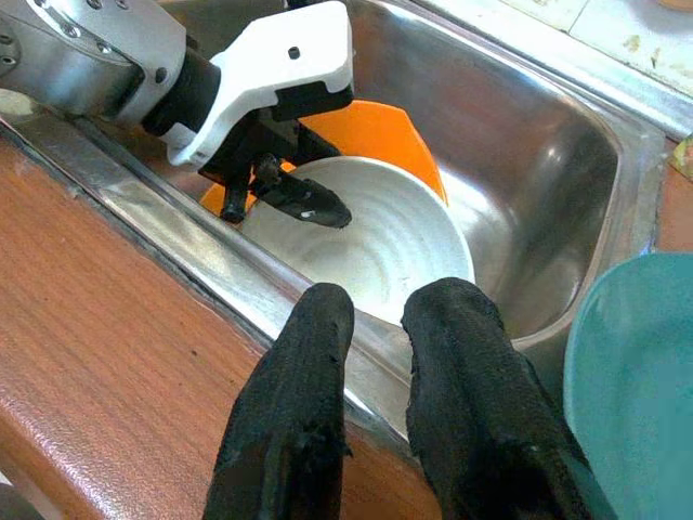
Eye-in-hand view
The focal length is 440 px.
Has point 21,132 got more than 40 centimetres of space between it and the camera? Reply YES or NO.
NO

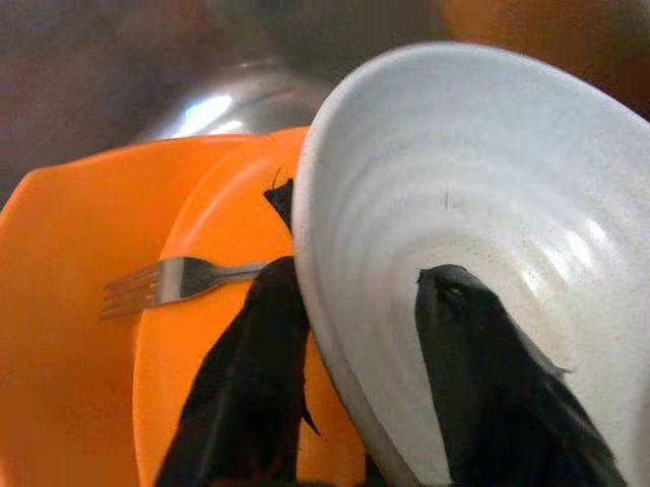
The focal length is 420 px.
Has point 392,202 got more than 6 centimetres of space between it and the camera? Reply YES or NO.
YES

